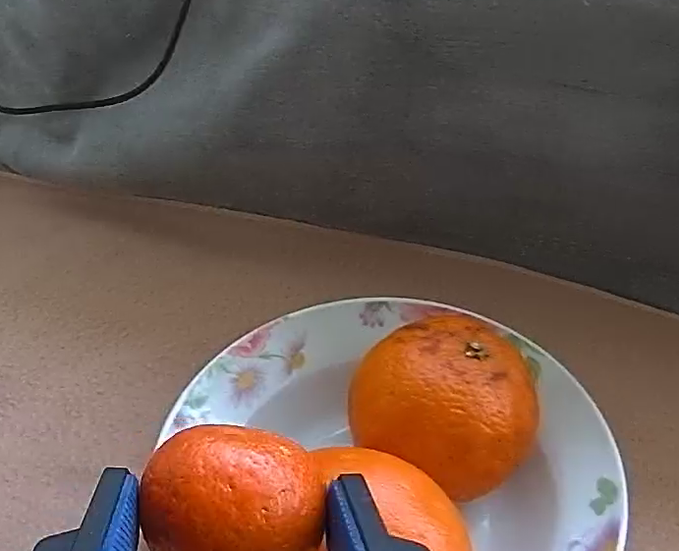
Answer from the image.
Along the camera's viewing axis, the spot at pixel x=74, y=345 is 11.7 in out.
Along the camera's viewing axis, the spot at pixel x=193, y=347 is 11.7 in out.
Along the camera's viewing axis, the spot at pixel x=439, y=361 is 8.3 in out.
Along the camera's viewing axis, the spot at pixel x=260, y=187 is 12.9 in out.
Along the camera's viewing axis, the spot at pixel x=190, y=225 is 14.3 in out.
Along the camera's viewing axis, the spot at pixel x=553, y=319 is 11.9 in out.
